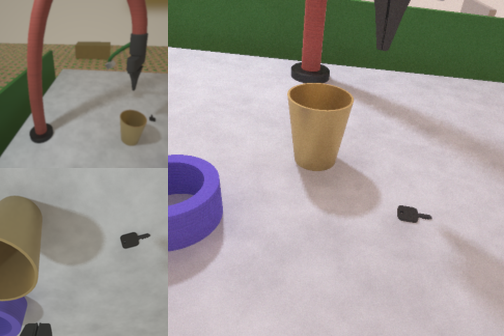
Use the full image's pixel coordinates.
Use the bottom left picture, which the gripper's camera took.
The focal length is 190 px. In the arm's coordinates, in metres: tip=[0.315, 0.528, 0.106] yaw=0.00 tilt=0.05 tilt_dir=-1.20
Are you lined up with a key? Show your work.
Key: pixel (132, 239)
Spot straight below the gripper: (63, 196)
Error right in the image ≈ 0.098 m
Error up in the image ≈ -0.071 m
Image right, in the arm's axes = (cos(yaw), sin(yaw)) = (cos(0.00), sin(0.00)) = (1.000, 0.000)
Image up, in the arm's axes = (-sin(yaw), cos(yaw)) = (0.000, 1.000)
Move = error right * image right + error up * image up = 0.098 * (1.000, 0.000) + (-0.071) * (0.000, 1.000) = (0.098, -0.071) m
New position = tip + move = (0.315, 0.528) + (0.098, -0.071) = (0.413, 0.457) m
Length of the move = sqrt(0.098^2 + (-0.071)^2) = 0.121 m
Lined up (within 0.02 m)? 0.121 >= 0.02, so no
